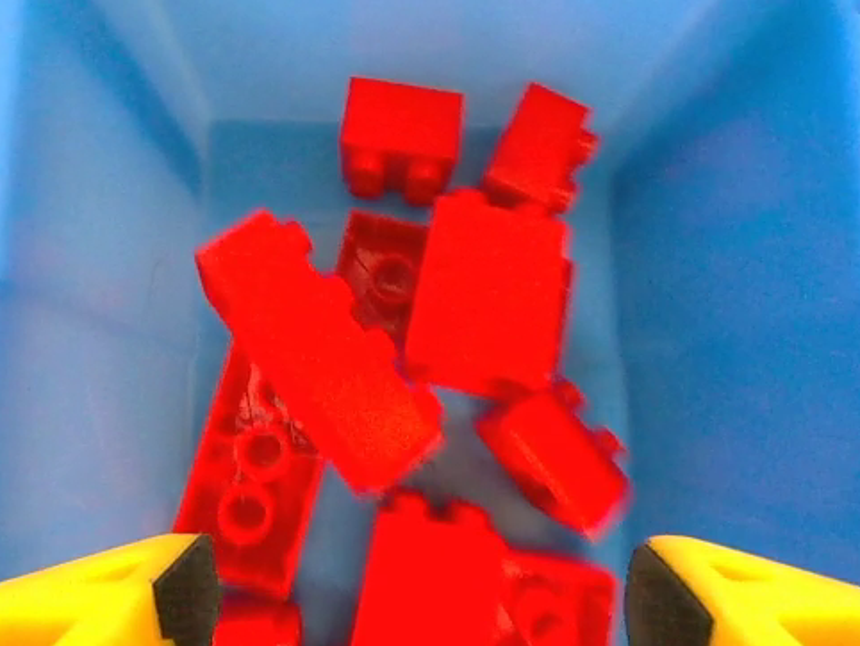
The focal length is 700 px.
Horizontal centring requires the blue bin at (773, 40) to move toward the left.
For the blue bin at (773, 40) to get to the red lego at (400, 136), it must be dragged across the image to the left.
